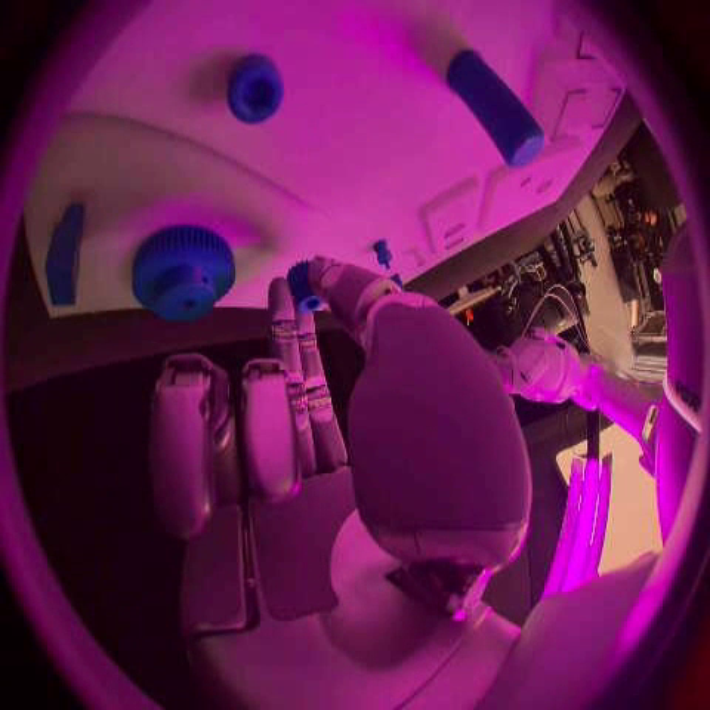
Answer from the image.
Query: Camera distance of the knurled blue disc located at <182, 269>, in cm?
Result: Close to 7.2 cm.
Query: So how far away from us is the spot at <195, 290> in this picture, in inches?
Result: About 3.2 in.
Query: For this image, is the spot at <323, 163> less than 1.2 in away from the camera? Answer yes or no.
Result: No.
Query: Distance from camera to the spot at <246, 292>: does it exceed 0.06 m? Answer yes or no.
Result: Yes.
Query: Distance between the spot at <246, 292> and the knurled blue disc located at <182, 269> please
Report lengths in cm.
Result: ~7.7 cm
